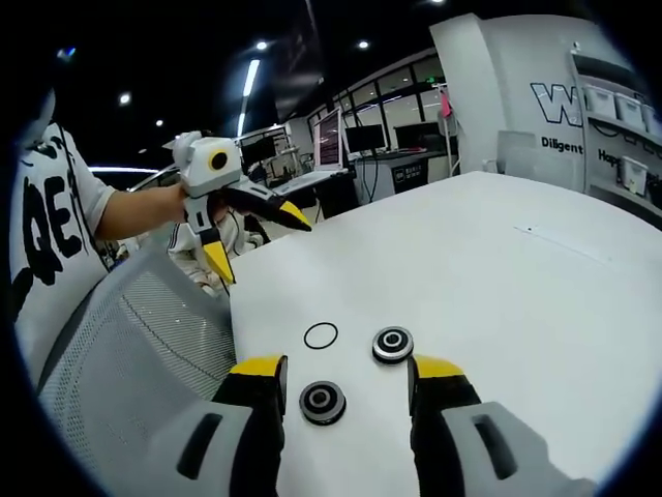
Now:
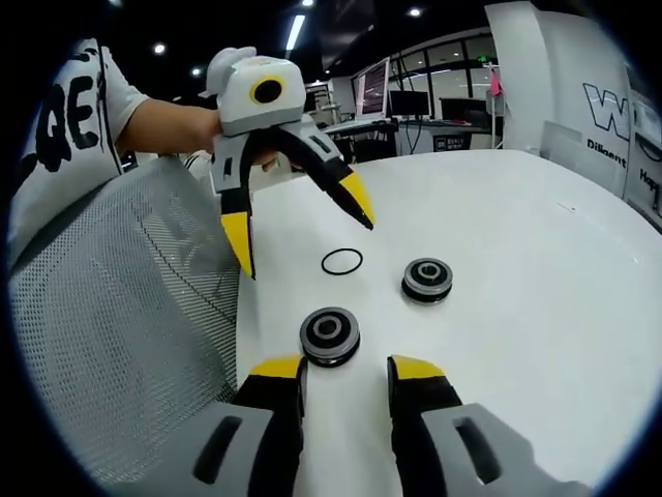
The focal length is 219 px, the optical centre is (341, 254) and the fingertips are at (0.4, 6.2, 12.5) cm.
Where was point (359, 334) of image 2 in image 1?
[344, 399]
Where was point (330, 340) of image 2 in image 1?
[323, 407]
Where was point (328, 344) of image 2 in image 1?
[321, 410]
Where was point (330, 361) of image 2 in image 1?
[325, 421]
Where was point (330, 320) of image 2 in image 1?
[321, 392]
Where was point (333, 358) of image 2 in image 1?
[327, 419]
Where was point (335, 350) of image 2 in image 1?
[328, 414]
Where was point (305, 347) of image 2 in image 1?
[305, 413]
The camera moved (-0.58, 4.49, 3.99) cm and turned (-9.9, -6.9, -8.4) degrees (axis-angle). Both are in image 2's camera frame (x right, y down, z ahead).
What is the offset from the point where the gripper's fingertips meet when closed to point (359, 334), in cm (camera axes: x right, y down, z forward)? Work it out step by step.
Same point in image 1: (344, 399)
Lens distortion: too large to triangulate
Depth by eye ≈ 14.5 cm
Right of the camera ≈ 1.2 cm
Down from the camera ≈ 5.6 cm
From the fingertips = (right, down, depth) − fingertips = (1.2, 5.6, 14.5) − (0.4, 6.2, 12.5) = (0.8, -0.6, 2.0) cm
Would the fingertips close on that exact spot? no
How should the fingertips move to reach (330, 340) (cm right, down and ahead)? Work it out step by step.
Same point in image 1: (323, 407)
Lens distortion: too large to triangulate
Depth by eye ≈ 13.5 cm
Right of the camera ≈ -0.7 cm
Down from the camera ≈ 5.6 cm
From the fingertips = (right, down, depth) − fingertips = (-0.7, 5.6, 13.5) − (0.4, 6.2, 12.5) = (-1.1, -0.6, 1.0) cm
Would the fingertips close on that exact spot? maybe
